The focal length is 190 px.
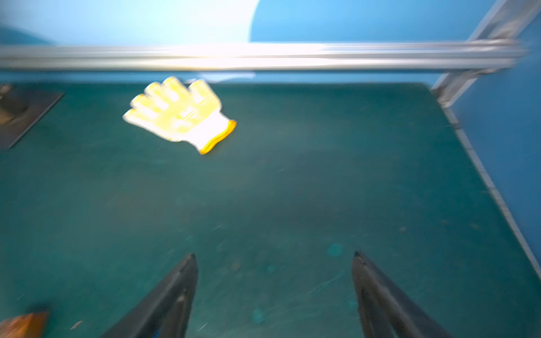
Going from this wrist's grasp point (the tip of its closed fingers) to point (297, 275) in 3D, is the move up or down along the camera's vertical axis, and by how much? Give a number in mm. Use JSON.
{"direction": "down", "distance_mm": 80}

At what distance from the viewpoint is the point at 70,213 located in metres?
0.294

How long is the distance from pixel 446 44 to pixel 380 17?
4.63 inches

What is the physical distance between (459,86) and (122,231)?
26.01 inches

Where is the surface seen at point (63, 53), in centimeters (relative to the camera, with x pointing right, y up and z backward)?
(-42.6, 21.4, -39.2)

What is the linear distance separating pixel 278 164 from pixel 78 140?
397mm

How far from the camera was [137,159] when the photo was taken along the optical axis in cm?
34.1

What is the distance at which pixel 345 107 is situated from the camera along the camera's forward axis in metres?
0.383

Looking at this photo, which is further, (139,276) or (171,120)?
(171,120)

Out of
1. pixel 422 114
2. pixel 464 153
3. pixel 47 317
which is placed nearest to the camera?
pixel 47 317

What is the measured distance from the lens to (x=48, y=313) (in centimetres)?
23.1

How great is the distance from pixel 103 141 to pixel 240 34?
324 millimetres

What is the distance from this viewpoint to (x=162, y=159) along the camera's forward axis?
0.340 m

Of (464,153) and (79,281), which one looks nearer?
(79,281)

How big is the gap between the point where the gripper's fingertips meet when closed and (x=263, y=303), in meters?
0.168

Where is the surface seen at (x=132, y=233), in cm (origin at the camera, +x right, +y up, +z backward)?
(-19.7, -9.4, -27.5)

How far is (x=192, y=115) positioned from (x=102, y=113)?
0.681 feet

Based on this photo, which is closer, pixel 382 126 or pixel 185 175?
pixel 185 175

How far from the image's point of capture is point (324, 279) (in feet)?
0.774

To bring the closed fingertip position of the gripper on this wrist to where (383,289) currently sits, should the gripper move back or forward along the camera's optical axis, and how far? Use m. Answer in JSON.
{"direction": "back", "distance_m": 0.027}

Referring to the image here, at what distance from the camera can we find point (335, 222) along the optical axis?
0.270 m

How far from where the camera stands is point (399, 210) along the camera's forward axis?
274 millimetres

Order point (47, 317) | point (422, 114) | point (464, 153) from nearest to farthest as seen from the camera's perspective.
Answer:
1. point (47, 317)
2. point (464, 153)
3. point (422, 114)

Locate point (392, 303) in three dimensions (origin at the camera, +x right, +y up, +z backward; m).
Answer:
(0.041, -0.043, -0.063)

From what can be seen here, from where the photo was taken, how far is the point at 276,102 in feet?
1.309

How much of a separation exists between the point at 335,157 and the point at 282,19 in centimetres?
23.5

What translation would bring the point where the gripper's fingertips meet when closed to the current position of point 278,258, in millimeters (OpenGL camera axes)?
(8, -64, -156)
